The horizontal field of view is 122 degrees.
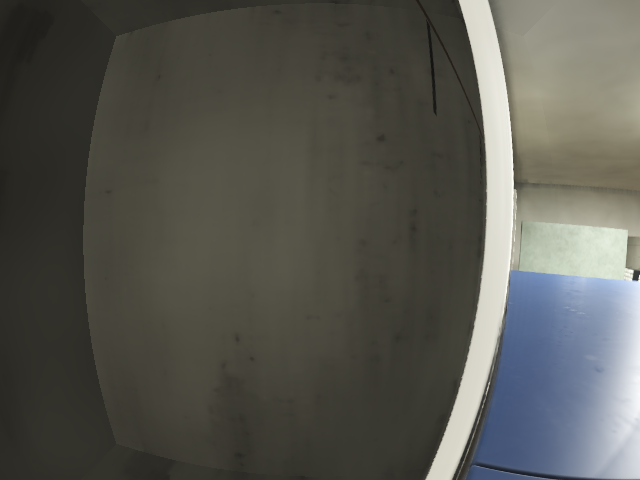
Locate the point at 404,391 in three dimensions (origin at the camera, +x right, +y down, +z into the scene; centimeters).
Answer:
(12.8, 23.0, 40.5)

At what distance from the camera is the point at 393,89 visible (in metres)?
0.294

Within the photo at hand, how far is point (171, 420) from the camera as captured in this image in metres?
0.117

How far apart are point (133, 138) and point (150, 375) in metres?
0.101

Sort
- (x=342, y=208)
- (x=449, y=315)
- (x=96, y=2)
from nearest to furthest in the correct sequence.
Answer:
(x=96, y=2), (x=342, y=208), (x=449, y=315)

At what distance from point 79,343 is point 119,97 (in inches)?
3.83

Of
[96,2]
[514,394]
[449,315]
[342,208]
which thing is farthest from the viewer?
[449,315]

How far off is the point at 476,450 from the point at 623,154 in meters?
2.471

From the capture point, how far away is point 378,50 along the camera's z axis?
0.864ft

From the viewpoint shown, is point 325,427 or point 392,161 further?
point 392,161

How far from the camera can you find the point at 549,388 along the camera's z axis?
12.9 cm

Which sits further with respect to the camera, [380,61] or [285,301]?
[380,61]

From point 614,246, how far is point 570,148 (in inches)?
31.49

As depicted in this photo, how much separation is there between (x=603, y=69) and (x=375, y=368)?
1.307 metres

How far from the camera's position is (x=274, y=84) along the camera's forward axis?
0.520 ft

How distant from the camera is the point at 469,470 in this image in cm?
8.1

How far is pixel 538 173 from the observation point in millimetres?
2317

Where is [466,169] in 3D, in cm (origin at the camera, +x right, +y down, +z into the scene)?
(36.7, -17.7, 68.0)

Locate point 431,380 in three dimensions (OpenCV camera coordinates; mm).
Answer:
(234, 295, 556)

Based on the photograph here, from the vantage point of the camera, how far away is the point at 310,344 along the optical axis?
8.06 inches

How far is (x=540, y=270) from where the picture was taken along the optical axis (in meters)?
1.755

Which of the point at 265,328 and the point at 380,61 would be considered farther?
the point at 380,61
